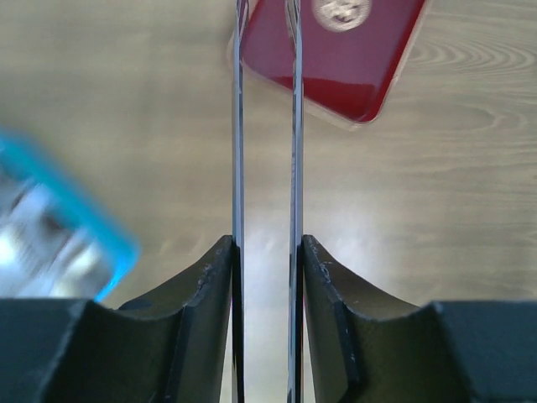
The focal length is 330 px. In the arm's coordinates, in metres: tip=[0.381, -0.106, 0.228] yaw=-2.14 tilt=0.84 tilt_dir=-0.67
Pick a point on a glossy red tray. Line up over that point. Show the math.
Glossy red tray: at (357, 39)
Spot straight below the gripper: (248, 210)
Error right in the image ~ 0.119 m
Error up in the image ~ 0.184 m
Image right, in the arm's axes = (cos(yaw), sin(yaw)) = (cos(-2.14), sin(-2.14)) = (-0.539, -0.842)
Image up, in the arm's axes = (-sin(yaw), cos(yaw)) = (0.842, -0.539)
Move = error right * image right + error up * image up = 0.119 * (-0.539, -0.842) + 0.184 * (0.842, -0.539) = (0.091, -0.199) m
Target = tip + move = (0.381, -0.106) + (0.091, -0.199) = (0.472, -0.305) m
Distance to move = sqrt(0.091**2 + (-0.199)**2) = 0.219 m
Lined up to begin with (within 0.02 m)? 0.219 >= 0.02, so no
